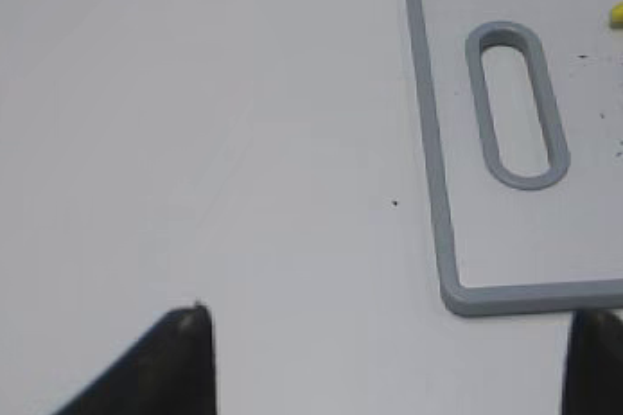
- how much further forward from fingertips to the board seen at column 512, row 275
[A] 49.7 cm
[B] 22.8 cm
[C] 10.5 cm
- B
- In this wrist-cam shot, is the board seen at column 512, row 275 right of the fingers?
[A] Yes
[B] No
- A
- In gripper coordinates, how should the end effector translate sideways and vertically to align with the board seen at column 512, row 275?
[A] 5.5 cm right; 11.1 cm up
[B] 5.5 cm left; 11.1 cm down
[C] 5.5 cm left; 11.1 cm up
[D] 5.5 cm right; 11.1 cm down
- D
